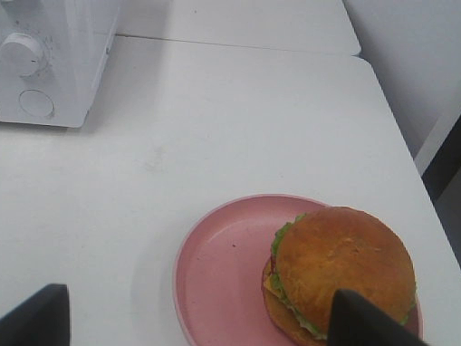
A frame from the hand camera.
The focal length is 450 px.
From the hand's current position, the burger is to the right.
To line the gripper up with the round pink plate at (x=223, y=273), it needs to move 2.2 centimeters right.
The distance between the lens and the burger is 30.8 centimeters.
